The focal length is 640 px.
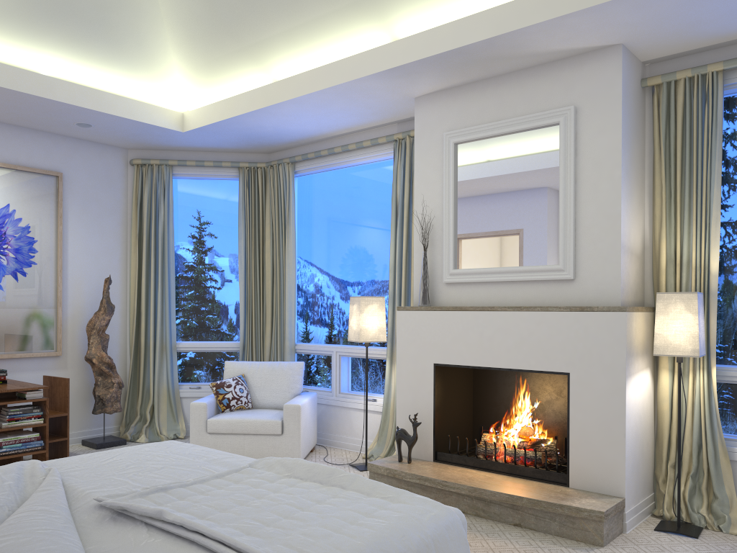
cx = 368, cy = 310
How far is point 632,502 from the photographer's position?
3283 millimetres

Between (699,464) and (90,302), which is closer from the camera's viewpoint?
(699,464)

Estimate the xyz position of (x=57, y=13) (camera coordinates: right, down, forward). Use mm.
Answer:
(-1950, -1867, 4002)

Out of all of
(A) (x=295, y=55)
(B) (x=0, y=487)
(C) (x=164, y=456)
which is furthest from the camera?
(A) (x=295, y=55)

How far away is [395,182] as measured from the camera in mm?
4665

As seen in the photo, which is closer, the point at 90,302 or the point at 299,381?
the point at 299,381

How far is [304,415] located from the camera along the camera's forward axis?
4.55 m

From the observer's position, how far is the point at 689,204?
3.41m

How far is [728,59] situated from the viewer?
11.0 ft

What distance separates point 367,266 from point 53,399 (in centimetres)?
253

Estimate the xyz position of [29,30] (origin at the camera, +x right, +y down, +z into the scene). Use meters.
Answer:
(-2.14, -1.77, 4.03)

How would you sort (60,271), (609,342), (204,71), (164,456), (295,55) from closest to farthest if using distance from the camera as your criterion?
(164,456)
(609,342)
(295,55)
(204,71)
(60,271)

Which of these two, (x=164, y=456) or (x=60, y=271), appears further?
(x=60, y=271)

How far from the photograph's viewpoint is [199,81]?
4.79 metres

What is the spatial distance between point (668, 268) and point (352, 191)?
2538mm

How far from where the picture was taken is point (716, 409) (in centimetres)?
330

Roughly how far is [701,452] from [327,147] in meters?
3.49

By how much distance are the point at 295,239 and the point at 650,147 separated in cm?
291

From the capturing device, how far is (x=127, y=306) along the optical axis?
219 inches

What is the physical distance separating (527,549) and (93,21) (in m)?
4.09

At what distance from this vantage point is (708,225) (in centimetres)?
334

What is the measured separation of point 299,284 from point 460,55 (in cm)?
262

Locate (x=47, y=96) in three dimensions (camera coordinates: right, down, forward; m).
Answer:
(-2.13, -1.42, 4.23)
